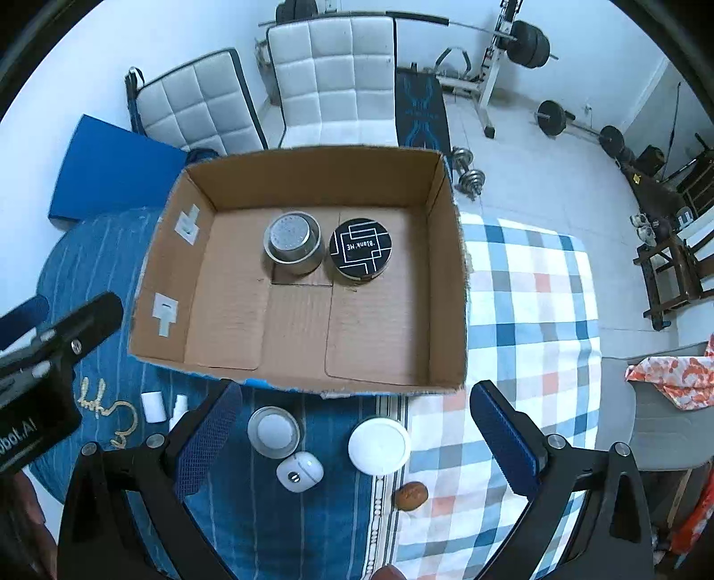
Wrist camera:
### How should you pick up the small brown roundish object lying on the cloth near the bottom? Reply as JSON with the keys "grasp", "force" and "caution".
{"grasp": "close both fingers around its sides from above", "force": "gentle but firm", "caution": "it is rounded and may roll, so centre it between the fingers before closing"}

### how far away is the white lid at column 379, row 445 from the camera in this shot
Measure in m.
Depth: 0.256 m.

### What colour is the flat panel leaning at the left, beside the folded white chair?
Blue

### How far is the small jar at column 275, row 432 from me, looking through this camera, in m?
Close to 0.275 m.

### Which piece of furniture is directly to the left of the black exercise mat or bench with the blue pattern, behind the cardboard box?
A white padded chair

